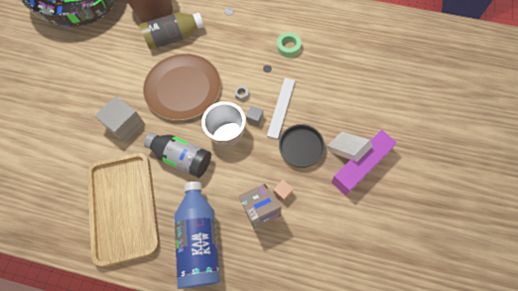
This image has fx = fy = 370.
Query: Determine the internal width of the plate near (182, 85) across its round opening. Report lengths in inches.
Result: 6
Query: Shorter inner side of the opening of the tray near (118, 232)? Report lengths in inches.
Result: 4
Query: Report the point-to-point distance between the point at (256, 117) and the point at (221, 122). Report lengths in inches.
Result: 3
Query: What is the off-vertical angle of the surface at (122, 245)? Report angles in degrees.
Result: 90
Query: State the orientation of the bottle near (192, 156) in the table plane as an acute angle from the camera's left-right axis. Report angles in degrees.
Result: 26
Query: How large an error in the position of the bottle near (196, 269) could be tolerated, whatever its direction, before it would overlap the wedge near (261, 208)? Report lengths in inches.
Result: 2
